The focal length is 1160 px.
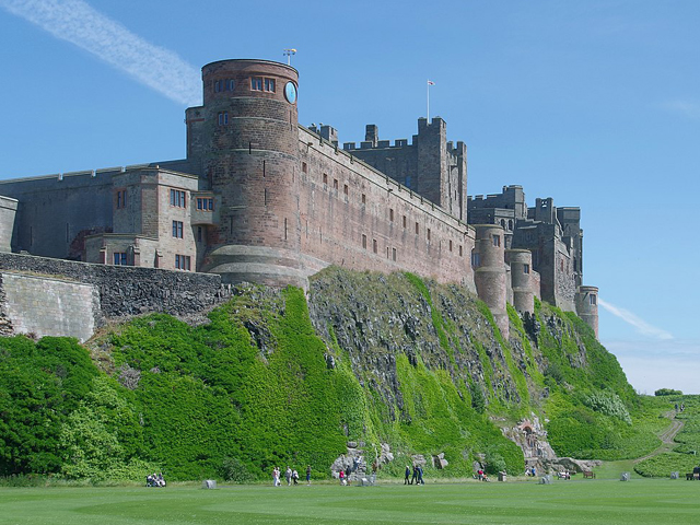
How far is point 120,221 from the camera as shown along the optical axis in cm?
7106

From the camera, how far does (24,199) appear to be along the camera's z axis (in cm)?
7794

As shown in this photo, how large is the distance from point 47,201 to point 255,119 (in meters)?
15.3

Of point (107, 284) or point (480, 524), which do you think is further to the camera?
point (107, 284)

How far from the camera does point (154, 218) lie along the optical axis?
229ft

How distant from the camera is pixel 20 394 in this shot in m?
54.4

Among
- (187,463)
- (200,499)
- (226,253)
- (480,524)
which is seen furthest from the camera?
(226,253)

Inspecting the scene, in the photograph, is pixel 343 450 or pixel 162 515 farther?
pixel 343 450

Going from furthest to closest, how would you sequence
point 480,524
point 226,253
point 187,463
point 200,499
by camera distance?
point 226,253, point 187,463, point 200,499, point 480,524

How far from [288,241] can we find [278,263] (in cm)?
177

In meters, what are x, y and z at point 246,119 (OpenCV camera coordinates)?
(-6.48, -8.94, 72.88)

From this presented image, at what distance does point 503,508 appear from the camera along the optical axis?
41812 mm

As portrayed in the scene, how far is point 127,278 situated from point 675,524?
130 ft

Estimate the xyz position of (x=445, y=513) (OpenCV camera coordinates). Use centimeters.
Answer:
(319, 836, 3872)

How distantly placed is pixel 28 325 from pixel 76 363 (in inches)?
141

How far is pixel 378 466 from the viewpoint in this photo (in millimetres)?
69375

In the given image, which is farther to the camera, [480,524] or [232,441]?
[232,441]

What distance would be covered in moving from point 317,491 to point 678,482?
29.8 meters

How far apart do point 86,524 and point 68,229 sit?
148 ft

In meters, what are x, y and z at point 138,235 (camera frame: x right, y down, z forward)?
(-12.51, -1.58, 68.75)

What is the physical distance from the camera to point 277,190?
7331 centimetres

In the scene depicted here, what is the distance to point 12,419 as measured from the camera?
5356 cm

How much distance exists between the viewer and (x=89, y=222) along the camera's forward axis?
244 ft
